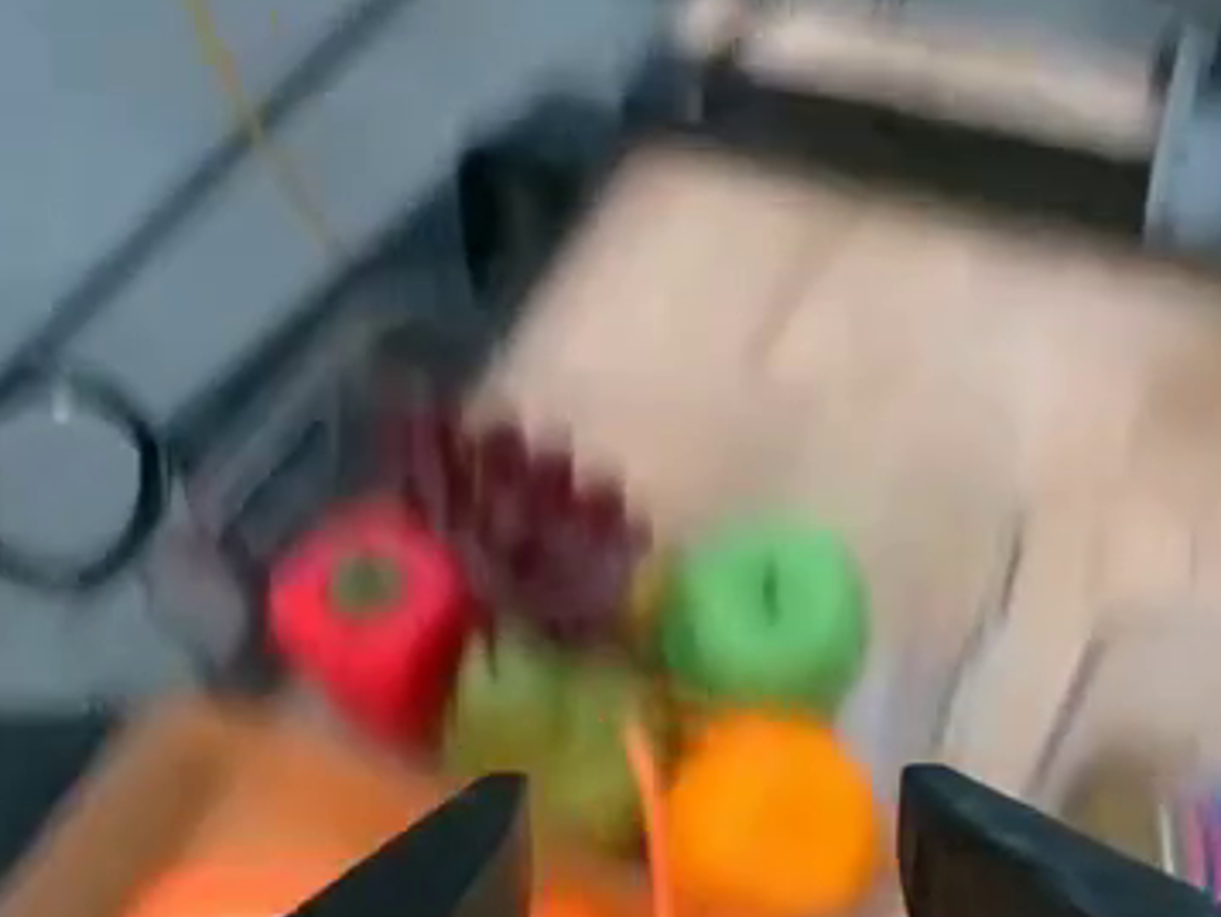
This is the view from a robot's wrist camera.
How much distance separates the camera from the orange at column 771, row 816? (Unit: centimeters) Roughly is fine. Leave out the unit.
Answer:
33
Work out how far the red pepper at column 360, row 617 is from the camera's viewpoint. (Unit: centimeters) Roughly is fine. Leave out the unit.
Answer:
36
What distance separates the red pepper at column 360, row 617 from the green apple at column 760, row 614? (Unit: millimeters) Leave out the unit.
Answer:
131
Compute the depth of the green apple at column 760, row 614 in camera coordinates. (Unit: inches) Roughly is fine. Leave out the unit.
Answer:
14
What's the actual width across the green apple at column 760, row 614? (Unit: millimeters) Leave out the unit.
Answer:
69
